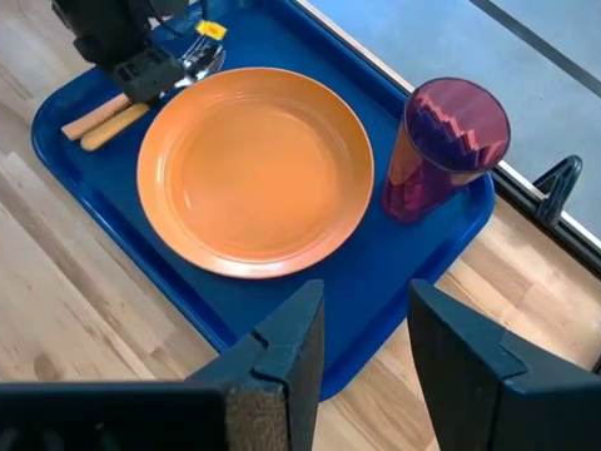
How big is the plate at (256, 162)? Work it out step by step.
Actual size ≈ 24.7 cm
Opposite edges: (138, 172), (372, 172)
Size in pixels = 372 − 138 = 234 px
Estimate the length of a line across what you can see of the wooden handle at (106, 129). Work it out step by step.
Actual size ≈ 8.3 cm
Opposite edges: (82, 148), (143, 104)
Size in pixels = √((143 − 82)² + (148 − 104)²) = 75 px
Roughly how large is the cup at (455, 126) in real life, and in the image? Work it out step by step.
Actual size ≈ 12.0 cm
Opposite edges: (387, 177), (495, 98)
Size in pixels = √((495 − 387)² + (177 − 98)²) = 134 px
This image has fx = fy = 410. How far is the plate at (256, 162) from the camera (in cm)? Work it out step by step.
Depth = focal length × actual size / size in pixels = 410 × 24.7 / 234 = 43.3 cm
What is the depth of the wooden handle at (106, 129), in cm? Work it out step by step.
Depth = focal length × actual size / size in pixels = 410 × 8.3 / 75 = 45.4 cm
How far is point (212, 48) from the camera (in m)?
0.505
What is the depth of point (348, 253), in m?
0.450
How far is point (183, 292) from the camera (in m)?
0.406
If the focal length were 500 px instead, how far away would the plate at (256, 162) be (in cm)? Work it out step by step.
Depth = focal length × actual size / size in pixels = 500 × 24.7 / 234 = 52.8 cm
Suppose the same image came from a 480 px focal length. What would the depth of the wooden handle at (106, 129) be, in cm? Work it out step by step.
Depth = focal length × actual size / size in pixels = 480 × 8.3 / 75 = 53.1 cm
